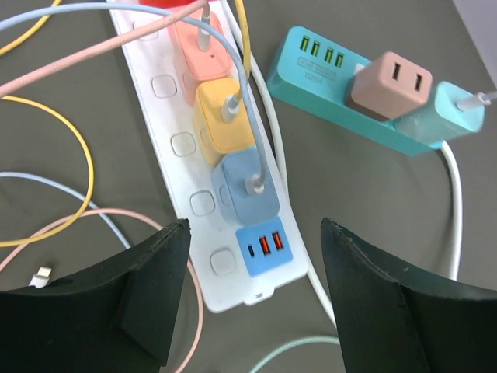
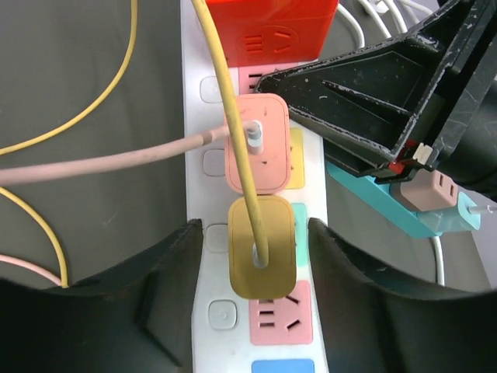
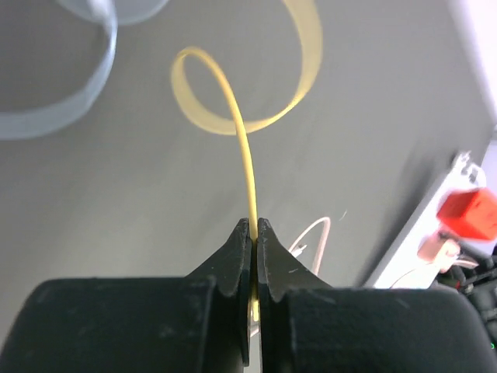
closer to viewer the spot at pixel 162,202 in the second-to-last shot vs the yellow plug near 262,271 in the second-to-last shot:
the yellow plug near 262,271 in the second-to-last shot
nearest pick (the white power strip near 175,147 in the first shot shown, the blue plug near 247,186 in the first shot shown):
the blue plug
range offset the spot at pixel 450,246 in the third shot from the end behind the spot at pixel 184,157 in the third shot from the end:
8.3 cm
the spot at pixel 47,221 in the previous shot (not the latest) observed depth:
17.8 cm
